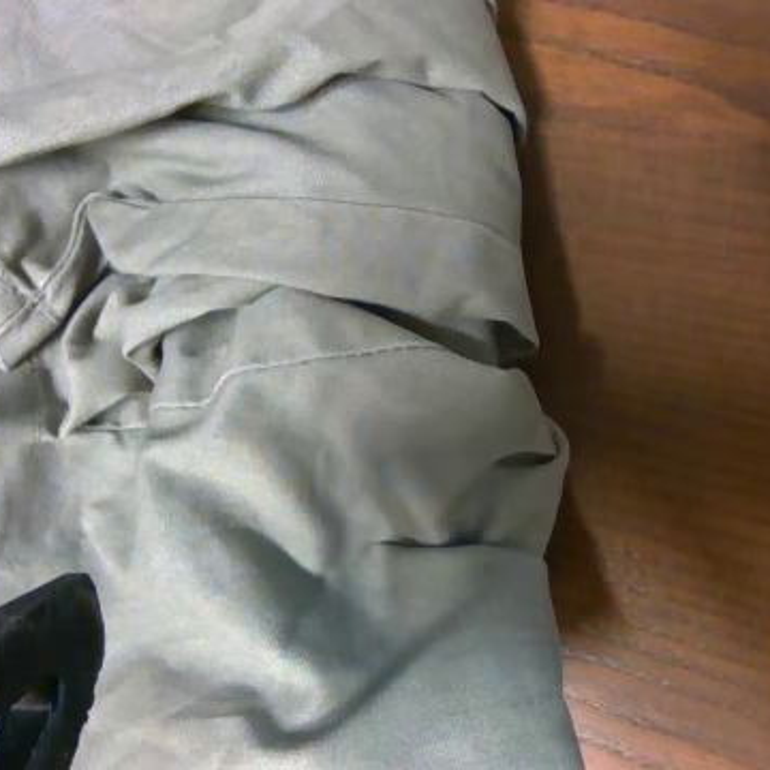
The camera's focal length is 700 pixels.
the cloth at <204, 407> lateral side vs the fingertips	left
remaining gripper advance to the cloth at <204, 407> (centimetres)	7.7
